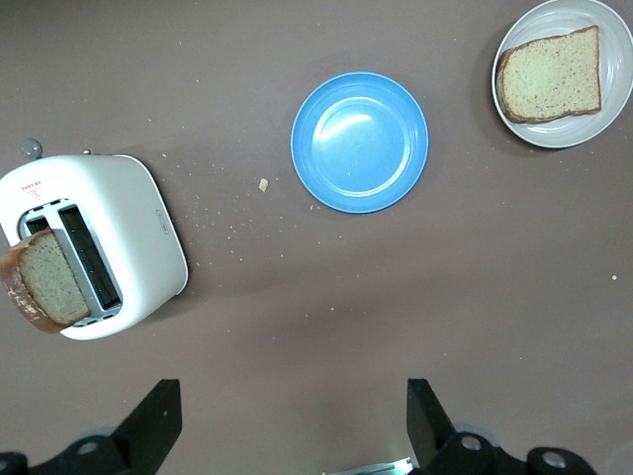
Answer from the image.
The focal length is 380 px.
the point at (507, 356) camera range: 0.640 m.
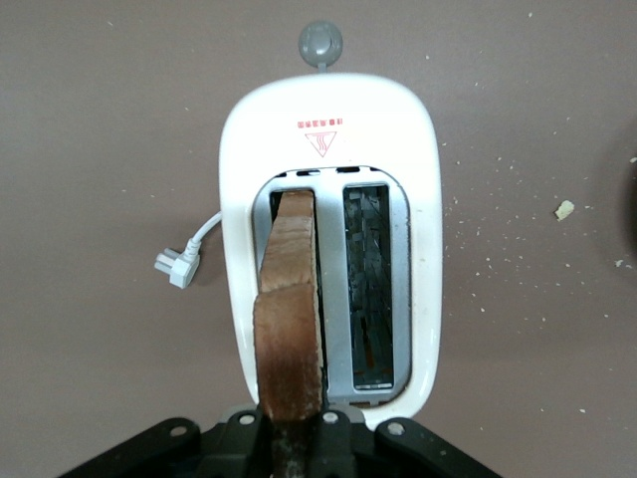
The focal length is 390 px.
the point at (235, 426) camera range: 0.114 m.
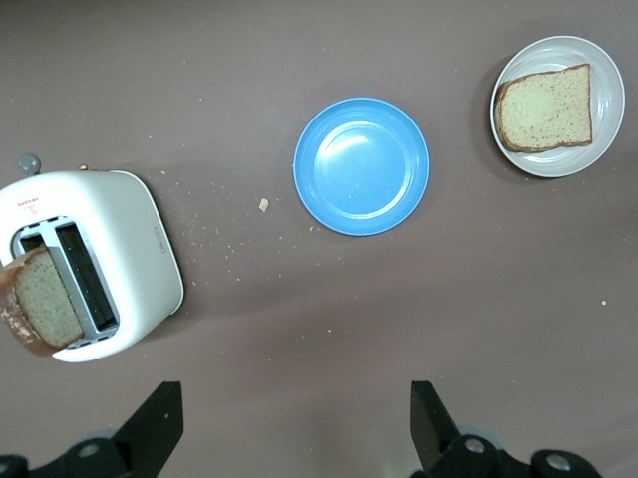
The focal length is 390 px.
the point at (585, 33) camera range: 0.568 m.
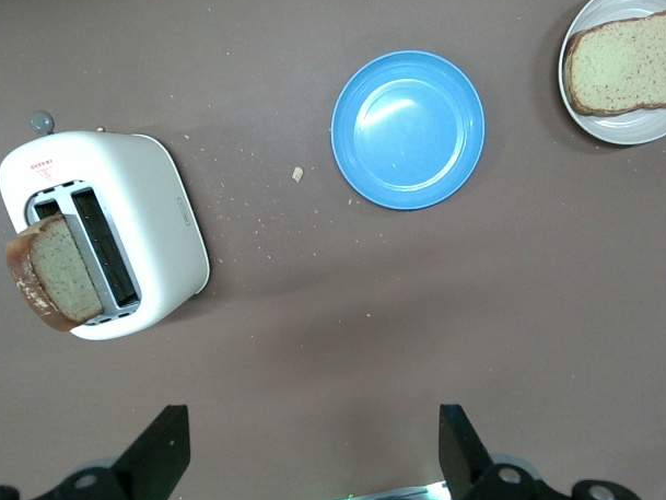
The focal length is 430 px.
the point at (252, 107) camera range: 0.570 m.
